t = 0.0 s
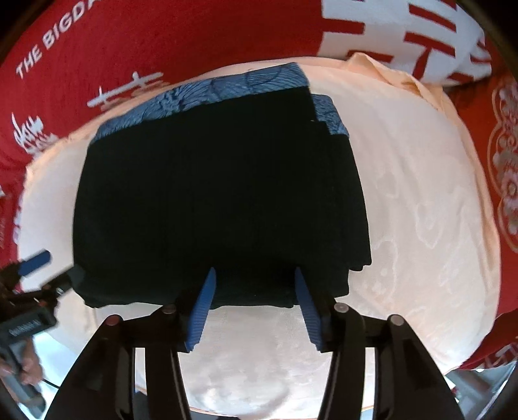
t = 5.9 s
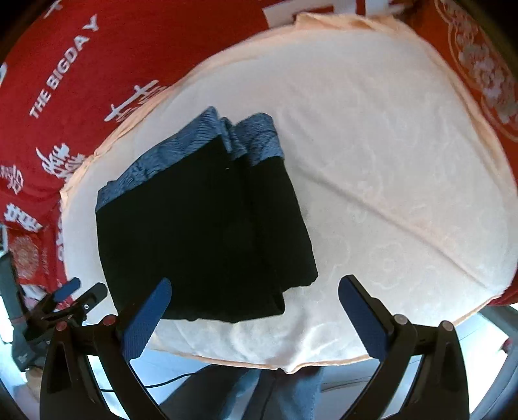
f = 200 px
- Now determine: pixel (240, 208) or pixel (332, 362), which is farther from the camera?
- Pixel (332, 362)
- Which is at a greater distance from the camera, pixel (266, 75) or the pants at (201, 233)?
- Pixel (266, 75)
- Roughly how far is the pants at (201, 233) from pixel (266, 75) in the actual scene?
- 230 mm
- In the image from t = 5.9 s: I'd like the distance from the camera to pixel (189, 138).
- 166 mm
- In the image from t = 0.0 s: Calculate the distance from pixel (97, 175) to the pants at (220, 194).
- 137 mm
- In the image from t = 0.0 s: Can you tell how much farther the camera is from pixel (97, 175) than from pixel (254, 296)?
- 29 mm
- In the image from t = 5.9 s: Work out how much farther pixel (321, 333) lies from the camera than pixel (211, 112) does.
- 26 mm
